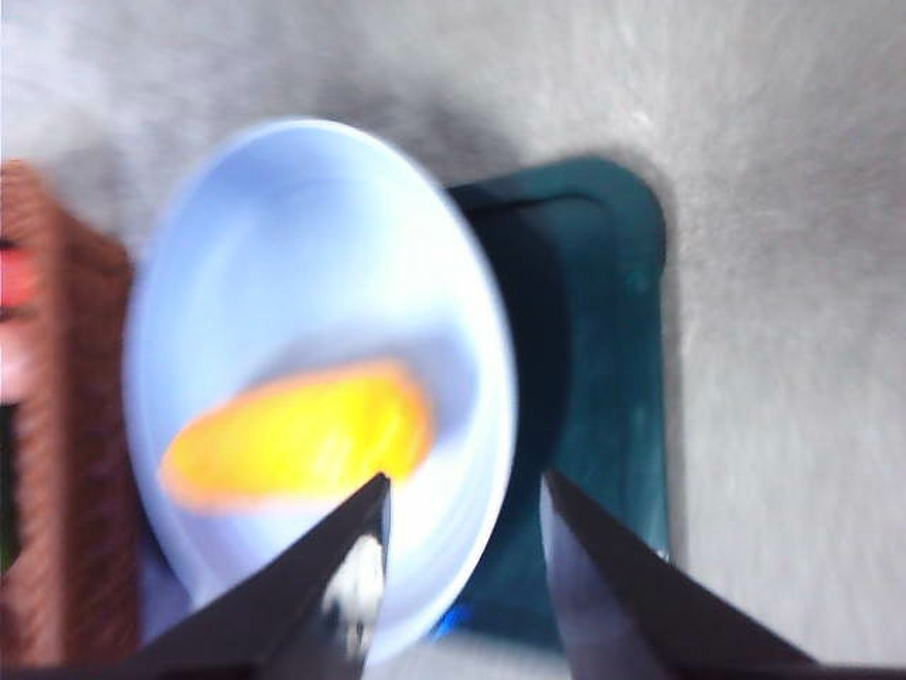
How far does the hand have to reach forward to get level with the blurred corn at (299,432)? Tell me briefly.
8.2 centimeters in the pointing direction.
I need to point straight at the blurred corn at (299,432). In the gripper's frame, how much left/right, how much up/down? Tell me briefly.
You'd move 5.5 centimeters to the left and 3.4 centimeters down.
